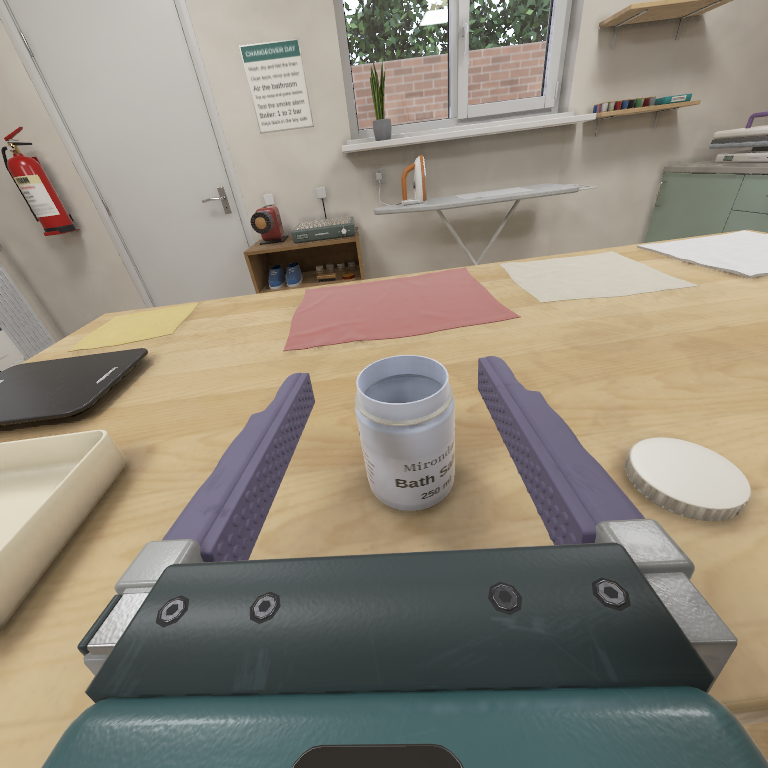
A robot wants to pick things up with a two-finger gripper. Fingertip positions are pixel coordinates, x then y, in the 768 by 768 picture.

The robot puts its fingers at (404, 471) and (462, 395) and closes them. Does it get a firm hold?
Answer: Yes

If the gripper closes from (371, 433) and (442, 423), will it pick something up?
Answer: No

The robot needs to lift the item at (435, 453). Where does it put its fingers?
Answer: [[346, 435], [468, 421]]

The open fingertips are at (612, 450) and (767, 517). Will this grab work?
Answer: Yes

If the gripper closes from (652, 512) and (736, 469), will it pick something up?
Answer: Yes

